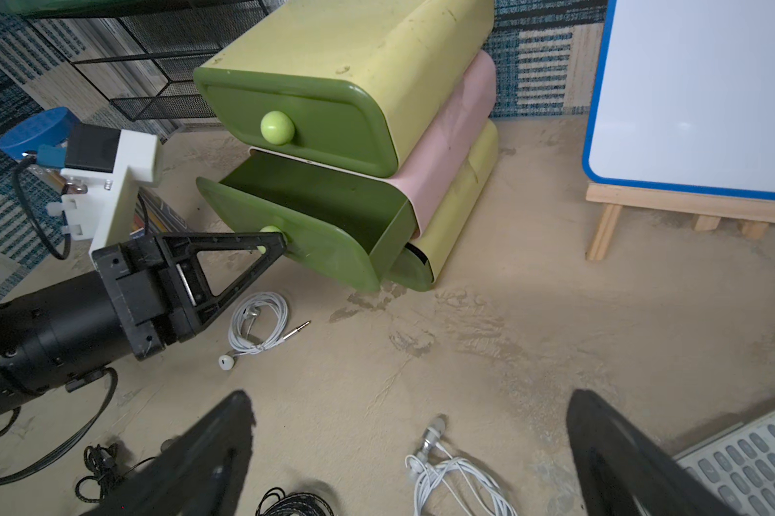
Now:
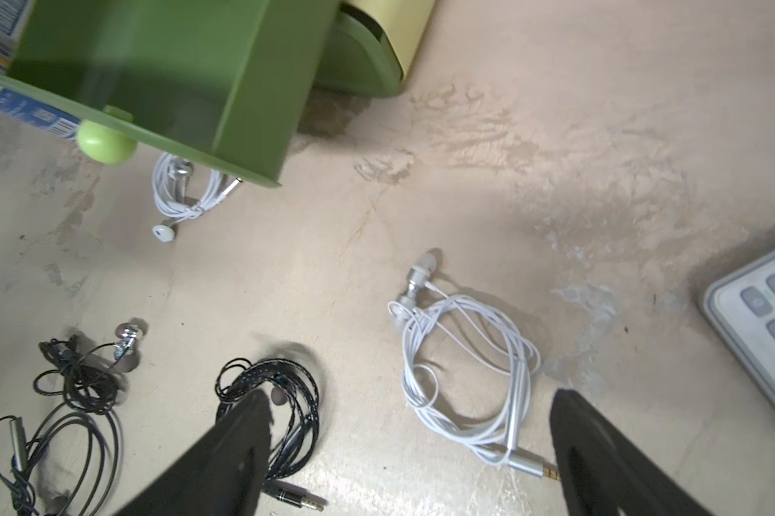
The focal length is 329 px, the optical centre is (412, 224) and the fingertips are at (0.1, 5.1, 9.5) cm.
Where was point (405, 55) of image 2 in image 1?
[436, 269]
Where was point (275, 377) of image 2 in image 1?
[306, 510]
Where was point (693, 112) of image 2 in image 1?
[622, 345]
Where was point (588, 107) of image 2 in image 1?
[554, 327]
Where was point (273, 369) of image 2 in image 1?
[305, 503]
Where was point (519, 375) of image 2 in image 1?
out of view
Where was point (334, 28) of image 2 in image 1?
[400, 254]
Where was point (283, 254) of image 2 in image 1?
[323, 399]
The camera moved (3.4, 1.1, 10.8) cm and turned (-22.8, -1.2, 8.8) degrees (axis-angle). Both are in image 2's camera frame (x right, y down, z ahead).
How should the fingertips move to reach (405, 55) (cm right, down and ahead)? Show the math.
In image 1: (436, 269)
Lens distortion: small, but non-square pixels can throw off triangulation
Depth by eye ≈ 22.5 cm
Right of the camera ≈ -0.5 cm
Down from the camera ≈ -10.8 cm
From the fingertips = (right, down, depth) - fingertips = (-0.5, -10.8, 22.5) - (0.1, 5.1, 9.5) = (-0.6, -15.9, 13.0) cm
Between the fingers? no
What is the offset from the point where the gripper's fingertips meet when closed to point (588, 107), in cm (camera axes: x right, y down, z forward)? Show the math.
In image 1: (554, 327)
Lens distortion: small, but non-square pixels can throw off triangulation
Depth by eye ≈ 20.6 cm
Right of the camera ≈ 11.1 cm
Down from the camera ≈ -6.8 cm
From the fingertips = (right, down, depth) - fingertips = (11.1, -6.8, 20.6) - (0.1, 5.1, 9.5) = (11.0, -11.9, 11.1) cm
Between the fingers? no
